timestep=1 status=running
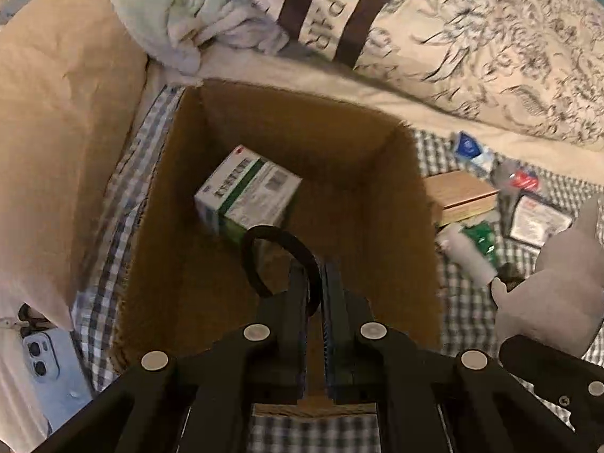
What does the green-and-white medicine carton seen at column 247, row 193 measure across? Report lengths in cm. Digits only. 7.9
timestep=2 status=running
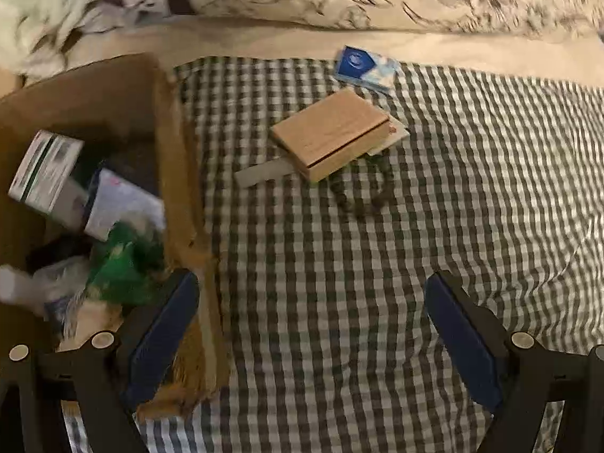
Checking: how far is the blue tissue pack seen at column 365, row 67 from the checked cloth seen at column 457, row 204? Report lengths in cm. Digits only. 20.2
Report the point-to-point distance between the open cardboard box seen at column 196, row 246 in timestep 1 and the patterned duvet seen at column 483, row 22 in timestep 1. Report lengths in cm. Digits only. 51.4
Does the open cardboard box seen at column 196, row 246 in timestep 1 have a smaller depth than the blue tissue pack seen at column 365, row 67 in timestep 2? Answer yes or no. yes
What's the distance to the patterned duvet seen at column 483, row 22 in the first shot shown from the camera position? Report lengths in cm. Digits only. 42.7
